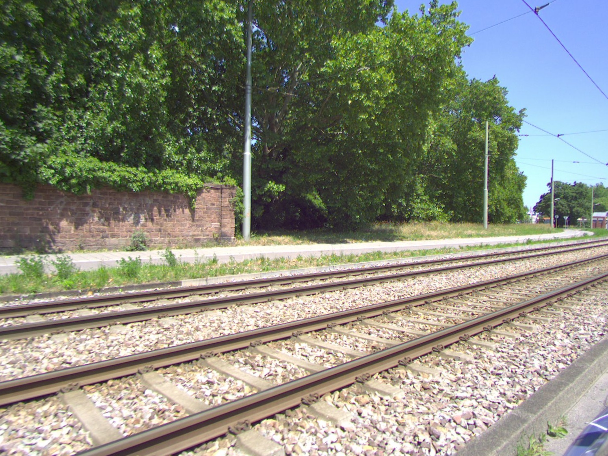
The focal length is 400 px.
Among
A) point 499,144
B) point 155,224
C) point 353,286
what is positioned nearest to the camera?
point 353,286

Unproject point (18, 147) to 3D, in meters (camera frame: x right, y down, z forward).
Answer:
(-7.97, -2.16, 10.78)

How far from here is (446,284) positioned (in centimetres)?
926

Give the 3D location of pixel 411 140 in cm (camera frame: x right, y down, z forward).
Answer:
(686, -539, 2635)

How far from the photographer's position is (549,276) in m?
11.2

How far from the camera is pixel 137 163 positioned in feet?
43.3

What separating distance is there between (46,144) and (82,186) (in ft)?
5.22

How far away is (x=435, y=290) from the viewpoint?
27.9 feet

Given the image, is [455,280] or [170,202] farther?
[170,202]

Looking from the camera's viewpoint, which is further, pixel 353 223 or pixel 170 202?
pixel 353 223

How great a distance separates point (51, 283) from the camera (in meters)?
7.27

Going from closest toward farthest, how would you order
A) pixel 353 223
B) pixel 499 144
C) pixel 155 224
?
pixel 155 224
pixel 353 223
pixel 499 144

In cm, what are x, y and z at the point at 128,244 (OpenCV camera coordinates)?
(-586, 52, 1317)

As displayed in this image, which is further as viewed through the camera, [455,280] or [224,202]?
[224,202]

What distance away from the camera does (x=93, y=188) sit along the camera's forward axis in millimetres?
12358

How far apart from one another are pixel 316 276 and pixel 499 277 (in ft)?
13.7

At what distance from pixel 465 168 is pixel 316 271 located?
39.3 meters

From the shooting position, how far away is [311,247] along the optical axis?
16.3m

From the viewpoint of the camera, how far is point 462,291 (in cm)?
821

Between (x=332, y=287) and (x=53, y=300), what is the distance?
4.98 m

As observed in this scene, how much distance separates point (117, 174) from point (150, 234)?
232 centimetres

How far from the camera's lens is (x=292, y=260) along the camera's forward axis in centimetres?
1152

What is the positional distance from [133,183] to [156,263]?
437 cm
